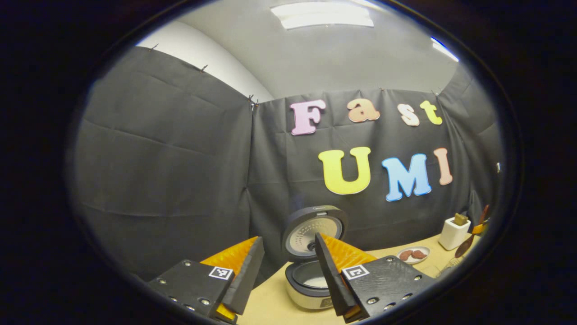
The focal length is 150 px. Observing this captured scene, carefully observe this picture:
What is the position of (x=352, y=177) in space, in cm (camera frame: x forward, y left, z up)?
(83.8, -40.5, -10.5)

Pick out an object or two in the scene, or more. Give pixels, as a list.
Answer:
- rice cooker (311, 282)

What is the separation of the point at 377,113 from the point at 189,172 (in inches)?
53.67

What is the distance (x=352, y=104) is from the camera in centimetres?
100.6

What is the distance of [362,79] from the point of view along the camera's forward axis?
6.962 feet

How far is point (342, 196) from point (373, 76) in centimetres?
277.6

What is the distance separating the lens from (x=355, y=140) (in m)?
0.912

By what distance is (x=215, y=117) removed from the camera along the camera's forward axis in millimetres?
901

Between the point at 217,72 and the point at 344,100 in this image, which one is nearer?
the point at 344,100

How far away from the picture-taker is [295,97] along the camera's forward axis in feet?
3.976

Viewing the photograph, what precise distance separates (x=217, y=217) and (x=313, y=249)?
1.986 feet

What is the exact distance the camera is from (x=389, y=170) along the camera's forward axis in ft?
2.536

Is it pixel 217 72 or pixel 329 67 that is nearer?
pixel 217 72

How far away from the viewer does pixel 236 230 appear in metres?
0.817

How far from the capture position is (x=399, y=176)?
0.735 m

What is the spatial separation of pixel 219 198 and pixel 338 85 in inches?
121.94

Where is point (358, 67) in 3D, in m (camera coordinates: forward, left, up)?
(1.829, -1.293, 1.994)

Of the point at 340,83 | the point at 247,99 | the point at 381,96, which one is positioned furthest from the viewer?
the point at 340,83
